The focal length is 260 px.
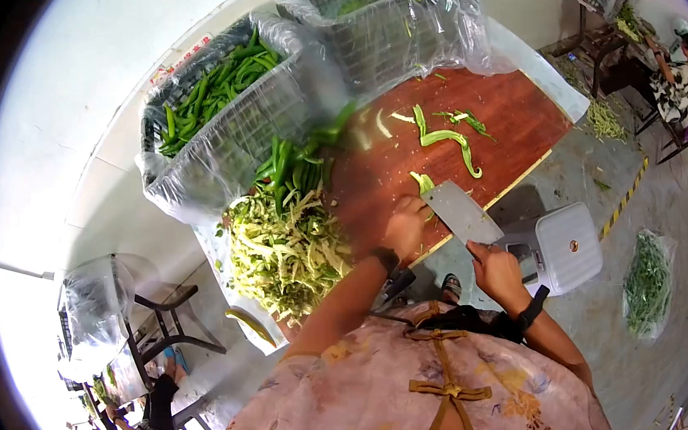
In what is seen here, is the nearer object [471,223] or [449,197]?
[471,223]

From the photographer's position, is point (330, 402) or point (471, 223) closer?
point (330, 402)

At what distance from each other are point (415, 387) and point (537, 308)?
0.901ft

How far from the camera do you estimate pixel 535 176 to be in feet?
3.69

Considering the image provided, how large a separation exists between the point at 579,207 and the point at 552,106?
1.449 feet

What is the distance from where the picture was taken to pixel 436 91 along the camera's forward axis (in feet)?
1.94

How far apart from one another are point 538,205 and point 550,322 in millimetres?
1151

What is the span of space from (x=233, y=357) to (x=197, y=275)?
0.57 m

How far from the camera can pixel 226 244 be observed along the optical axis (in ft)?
2.11

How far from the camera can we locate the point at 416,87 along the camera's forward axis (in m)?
0.60

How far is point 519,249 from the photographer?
43.70 inches

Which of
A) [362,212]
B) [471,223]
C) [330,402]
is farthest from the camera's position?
[362,212]

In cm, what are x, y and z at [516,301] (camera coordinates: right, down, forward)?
(26.7, 13.5, 31.5)

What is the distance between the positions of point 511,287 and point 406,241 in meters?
0.21

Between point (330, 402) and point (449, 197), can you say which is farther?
point (449, 197)

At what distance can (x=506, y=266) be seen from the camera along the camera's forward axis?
0.34 meters

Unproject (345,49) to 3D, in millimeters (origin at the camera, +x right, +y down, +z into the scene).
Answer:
(-6, -344, 447)

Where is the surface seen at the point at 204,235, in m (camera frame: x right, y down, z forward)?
(-0.414, 0.057, 0.671)

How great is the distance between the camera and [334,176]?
1.971 feet

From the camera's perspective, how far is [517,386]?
164mm

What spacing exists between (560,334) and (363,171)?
0.52m

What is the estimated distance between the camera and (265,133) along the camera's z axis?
1.787 ft

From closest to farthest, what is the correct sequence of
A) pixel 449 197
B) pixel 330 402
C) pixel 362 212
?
1. pixel 330 402
2. pixel 449 197
3. pixel 362 212
